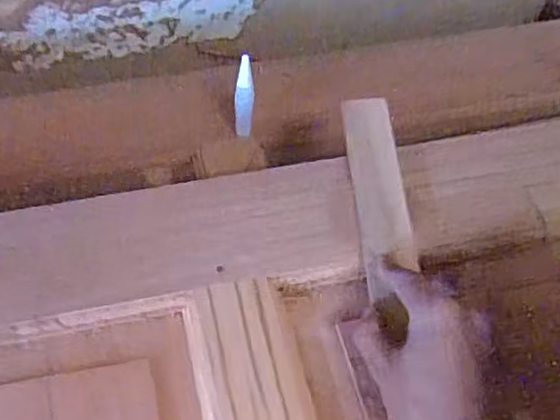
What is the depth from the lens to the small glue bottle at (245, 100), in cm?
64.2
